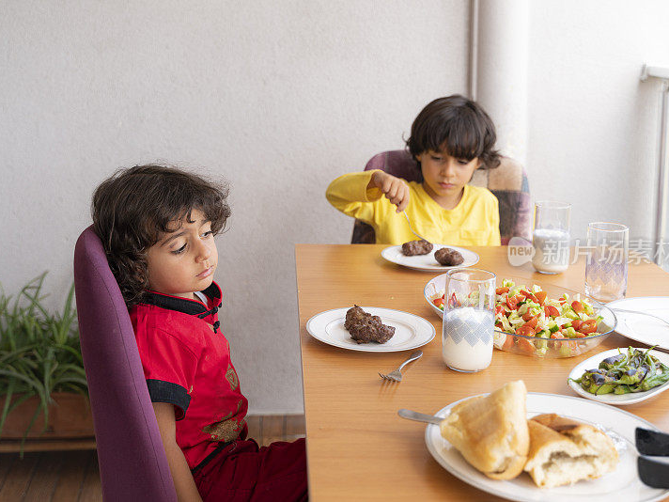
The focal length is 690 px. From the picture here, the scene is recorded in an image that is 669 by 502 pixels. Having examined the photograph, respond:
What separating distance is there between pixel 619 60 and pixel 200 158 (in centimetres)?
164

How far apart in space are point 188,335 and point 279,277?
55.3 inches

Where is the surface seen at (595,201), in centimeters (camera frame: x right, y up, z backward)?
(105, 20, -277)

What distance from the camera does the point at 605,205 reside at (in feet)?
9.11

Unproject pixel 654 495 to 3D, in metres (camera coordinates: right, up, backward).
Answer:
(0.33, -0.25, -0.71)

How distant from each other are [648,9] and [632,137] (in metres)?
0.48

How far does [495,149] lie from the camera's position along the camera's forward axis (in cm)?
253

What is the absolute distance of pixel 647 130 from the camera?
2718 mm

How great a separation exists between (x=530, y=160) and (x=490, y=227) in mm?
641

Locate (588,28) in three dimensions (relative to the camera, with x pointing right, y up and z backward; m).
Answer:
(0.96, 0.84, -2.61)

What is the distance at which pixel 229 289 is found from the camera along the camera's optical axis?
263cm

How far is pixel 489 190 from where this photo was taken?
89.7 inches

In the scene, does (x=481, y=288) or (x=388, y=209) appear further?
(x=388, y=209)

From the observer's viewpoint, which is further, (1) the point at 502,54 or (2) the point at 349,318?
(1) the point at 502,54

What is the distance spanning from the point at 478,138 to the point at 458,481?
1.47 meters

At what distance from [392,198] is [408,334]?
680mm

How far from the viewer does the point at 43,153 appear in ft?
7.99

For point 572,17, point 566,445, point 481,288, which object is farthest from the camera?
point 572,17

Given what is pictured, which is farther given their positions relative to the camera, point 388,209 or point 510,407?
point 388,209

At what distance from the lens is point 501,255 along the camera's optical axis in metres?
1.82

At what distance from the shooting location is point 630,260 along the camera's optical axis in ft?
5.66

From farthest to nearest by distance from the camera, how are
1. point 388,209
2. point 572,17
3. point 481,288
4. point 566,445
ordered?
point 572,17, point 388,209, point 481,288, point 566,445

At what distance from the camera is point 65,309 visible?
7.98ft
